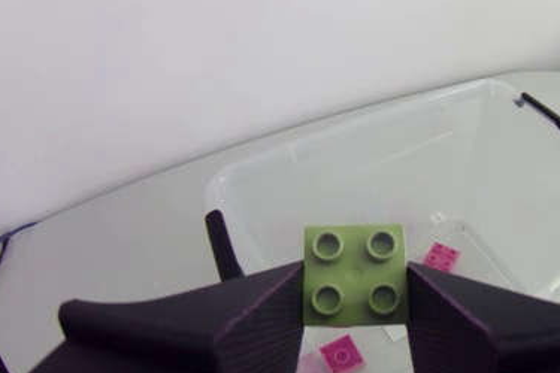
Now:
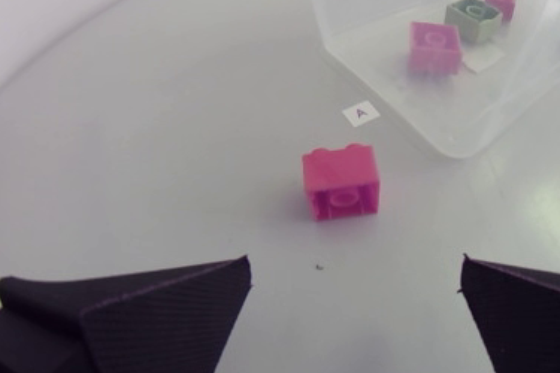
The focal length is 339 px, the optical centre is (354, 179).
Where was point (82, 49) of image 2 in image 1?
[129, 221]
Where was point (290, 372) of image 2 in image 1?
out of view
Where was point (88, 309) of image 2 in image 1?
on the gripper
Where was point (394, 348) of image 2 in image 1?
out of view
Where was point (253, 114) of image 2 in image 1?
hidden
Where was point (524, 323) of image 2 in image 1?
on the gripper
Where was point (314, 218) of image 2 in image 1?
out of view
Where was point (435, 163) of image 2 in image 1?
out of view
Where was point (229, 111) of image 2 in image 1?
hidden
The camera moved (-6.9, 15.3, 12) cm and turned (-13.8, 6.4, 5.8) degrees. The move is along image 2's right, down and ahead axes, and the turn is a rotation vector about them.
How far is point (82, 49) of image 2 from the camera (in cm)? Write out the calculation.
In image 1: (129, 221)
Lens distortion: too large to triangulate
Depth ≈ 27.8 cm
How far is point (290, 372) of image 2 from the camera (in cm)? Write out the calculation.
In image 1: out of view, so can't triangulate
Depth ≈ 12.9 cm
